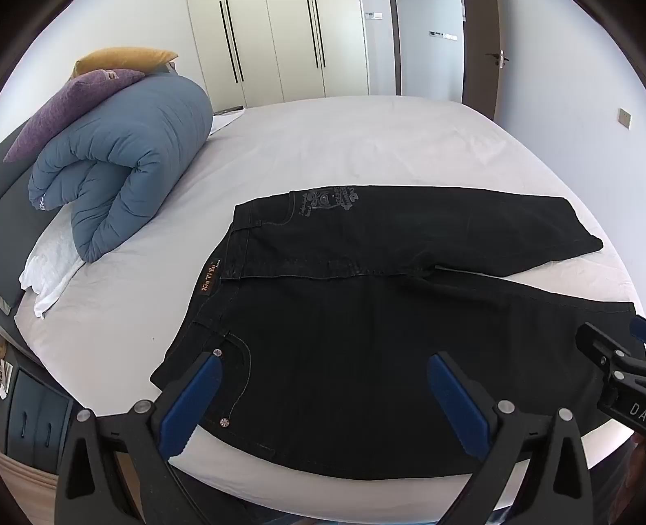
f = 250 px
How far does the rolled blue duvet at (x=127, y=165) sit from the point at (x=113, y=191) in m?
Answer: 0.094 metres.
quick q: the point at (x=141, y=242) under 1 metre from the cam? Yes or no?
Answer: Yes.
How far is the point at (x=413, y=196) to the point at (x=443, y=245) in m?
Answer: 0.143 metres.
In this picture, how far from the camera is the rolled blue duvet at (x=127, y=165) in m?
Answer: 0.415 metres.
